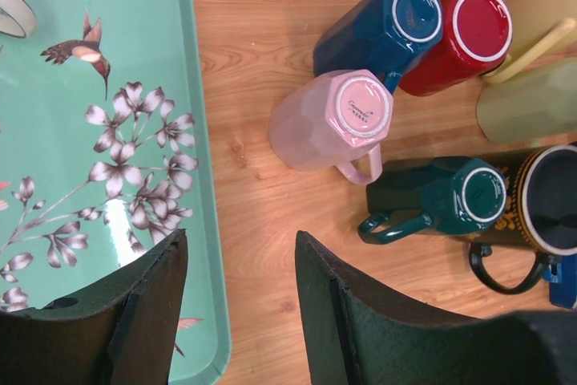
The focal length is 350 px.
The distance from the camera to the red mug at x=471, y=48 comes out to 32.4 centimeters.
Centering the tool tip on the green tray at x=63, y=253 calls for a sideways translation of 16.2 centimeters to the left.
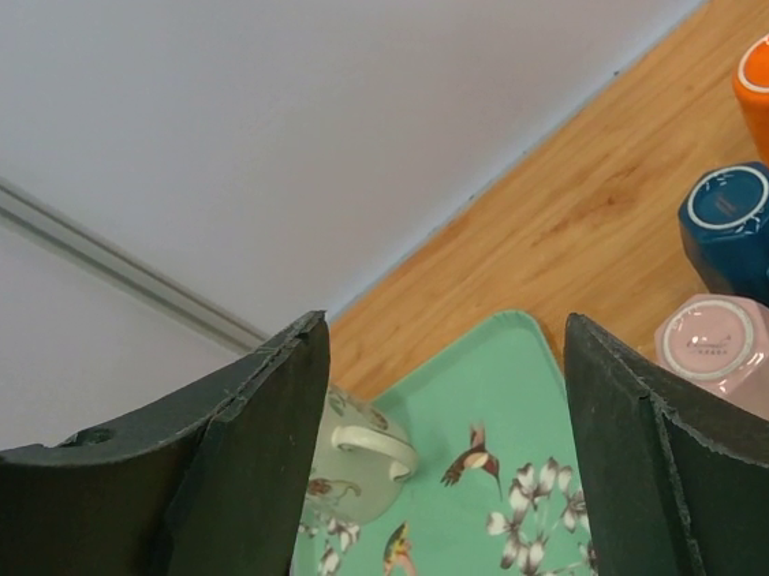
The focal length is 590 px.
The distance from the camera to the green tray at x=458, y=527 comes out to 47.1 centimeters.
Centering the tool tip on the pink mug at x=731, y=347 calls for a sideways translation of 14.6 centimeters to the right.
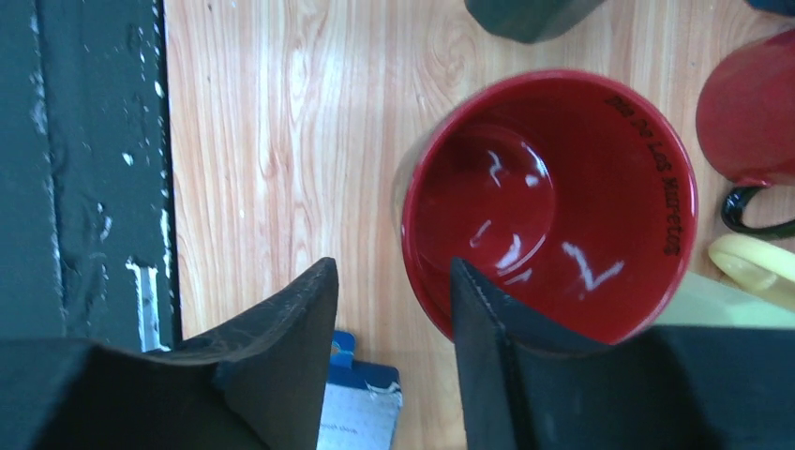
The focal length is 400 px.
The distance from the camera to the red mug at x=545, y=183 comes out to 22.0 centimeters.
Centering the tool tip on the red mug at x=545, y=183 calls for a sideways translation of 8.9 centimeters to the right.
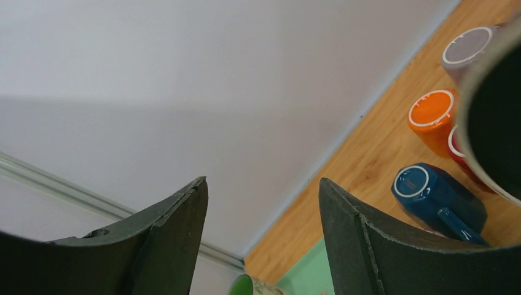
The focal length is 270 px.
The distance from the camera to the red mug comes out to 35.2 centimeters.
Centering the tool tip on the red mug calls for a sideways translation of 25.2 centimeters to the right.
